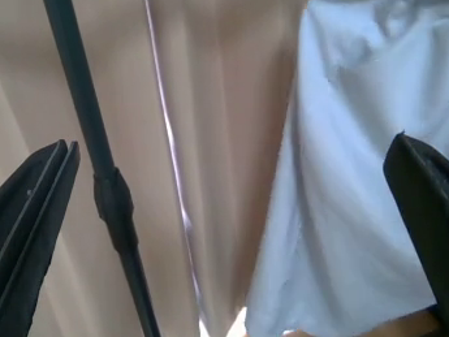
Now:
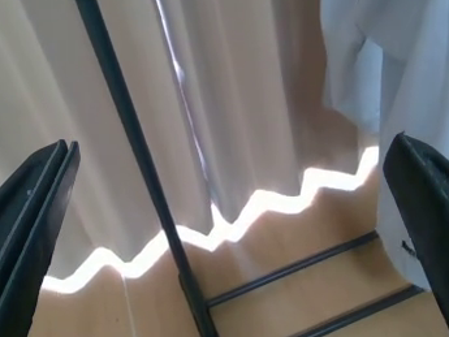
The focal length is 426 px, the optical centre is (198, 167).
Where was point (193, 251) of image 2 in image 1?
out of view
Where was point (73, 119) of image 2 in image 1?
[75, 264]
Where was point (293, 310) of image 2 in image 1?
out of view
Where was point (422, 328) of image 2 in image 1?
out of view
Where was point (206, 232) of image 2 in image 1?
out of view
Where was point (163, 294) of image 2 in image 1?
out of view
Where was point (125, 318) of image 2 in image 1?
out of view
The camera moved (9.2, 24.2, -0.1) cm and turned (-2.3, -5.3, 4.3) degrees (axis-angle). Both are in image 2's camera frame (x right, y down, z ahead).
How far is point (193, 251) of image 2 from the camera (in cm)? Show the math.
Match in image 1: out of view, so can't triangulate
Estimated depth ≈ 104.6 cm
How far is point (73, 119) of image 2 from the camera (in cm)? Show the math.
Match in image 1: (75, 264)
Lens distortion: small
Without the rotation = (75, 264) rotated by (2.3, 5.3, -4.3) degrees = (124, 252)
Parallax in y = 252 − 119 = 133 px
Pixels from centre = 252 − 167 = 85 px
Depth = (focal length × move down − pixels from centre × move ahead) ÷ parallax = (426 × 24.2 − 85 × (-0.1)) ÷ 133 = (10309.2 − (-8.5)) ÷ 133 = 10317.7 ÷ 133 = 77.6 cm
